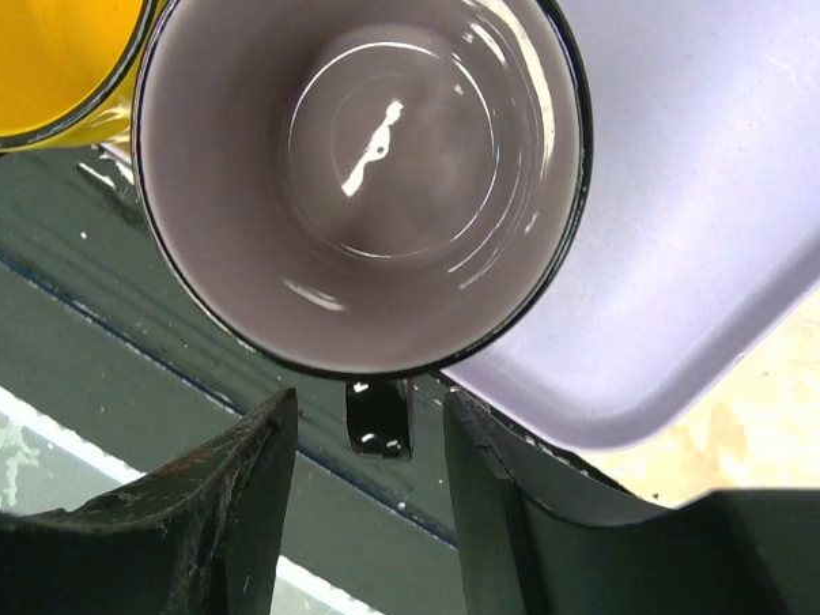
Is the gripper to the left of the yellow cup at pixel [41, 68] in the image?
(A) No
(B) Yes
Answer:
A
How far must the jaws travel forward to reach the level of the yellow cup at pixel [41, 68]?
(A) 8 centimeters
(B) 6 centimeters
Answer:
A
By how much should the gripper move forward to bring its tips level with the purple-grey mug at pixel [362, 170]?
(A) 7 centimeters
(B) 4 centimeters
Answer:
A
